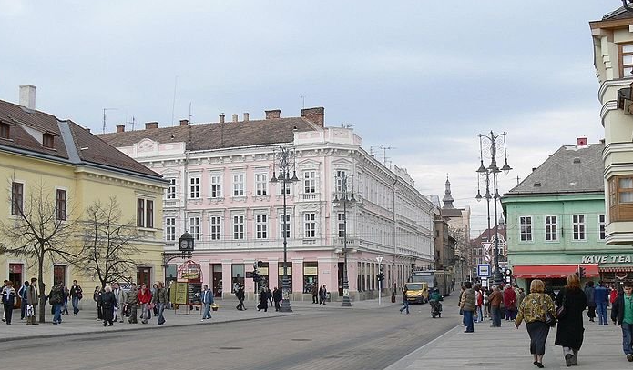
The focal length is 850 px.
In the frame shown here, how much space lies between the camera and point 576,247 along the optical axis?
213 ft

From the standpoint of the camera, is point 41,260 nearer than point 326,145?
Yes

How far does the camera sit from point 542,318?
606 inches

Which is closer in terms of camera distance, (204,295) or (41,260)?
(41,260)

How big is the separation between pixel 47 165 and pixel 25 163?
5.67 ft

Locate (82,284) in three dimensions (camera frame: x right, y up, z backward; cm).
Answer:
(-1352, -573, -4880)

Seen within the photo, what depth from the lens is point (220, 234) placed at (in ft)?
260

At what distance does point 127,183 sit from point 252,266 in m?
27.1

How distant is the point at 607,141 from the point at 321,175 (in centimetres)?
3837

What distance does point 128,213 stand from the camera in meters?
52.2

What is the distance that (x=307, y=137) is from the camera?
248ft

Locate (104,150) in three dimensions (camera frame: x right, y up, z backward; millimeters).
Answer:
(-13523, 2207, -53966)

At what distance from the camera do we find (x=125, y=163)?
53.4 m

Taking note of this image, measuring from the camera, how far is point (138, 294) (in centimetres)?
3579

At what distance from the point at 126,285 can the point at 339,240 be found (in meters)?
33.2

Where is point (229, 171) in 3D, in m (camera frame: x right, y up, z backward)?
(-8.05, 1.27, -78.99)

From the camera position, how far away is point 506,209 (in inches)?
2643

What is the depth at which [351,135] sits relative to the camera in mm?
75959

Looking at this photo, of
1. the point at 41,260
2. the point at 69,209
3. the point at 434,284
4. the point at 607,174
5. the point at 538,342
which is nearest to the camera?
the point at 538,342

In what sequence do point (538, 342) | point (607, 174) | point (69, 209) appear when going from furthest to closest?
point (69, 209), point (607, 174), point (538, 342)

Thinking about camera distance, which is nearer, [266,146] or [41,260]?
[41,260]

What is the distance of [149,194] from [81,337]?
2860 centimetres

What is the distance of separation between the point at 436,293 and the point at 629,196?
1041cm
